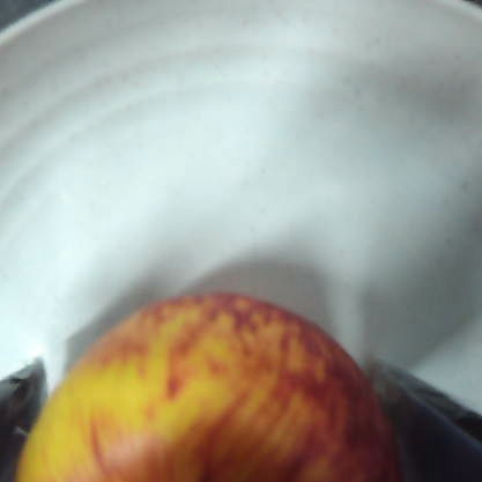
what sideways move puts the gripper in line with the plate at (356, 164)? Right by 35 mm.
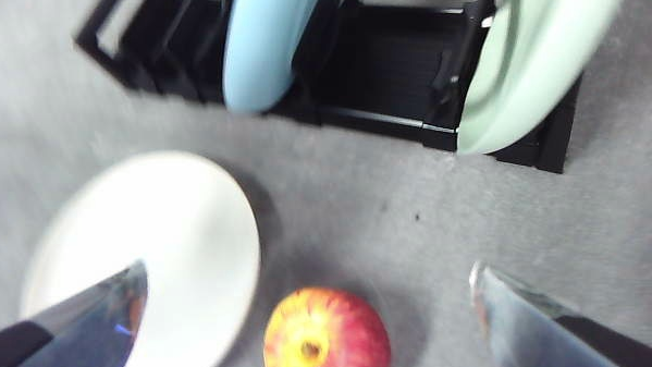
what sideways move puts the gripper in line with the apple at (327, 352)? Right by 8 mm.
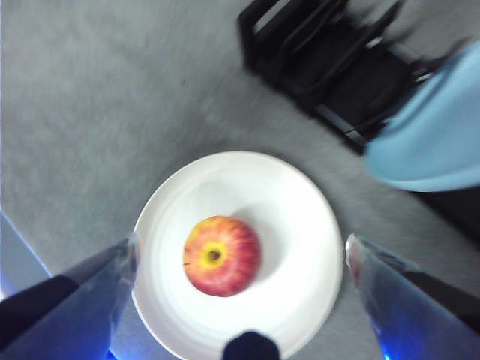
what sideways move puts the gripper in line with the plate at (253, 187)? Right by 9 mm.
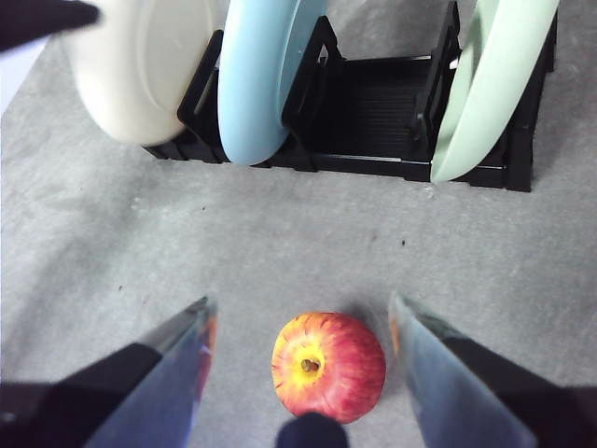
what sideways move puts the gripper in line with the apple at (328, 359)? Right by 14 mm.
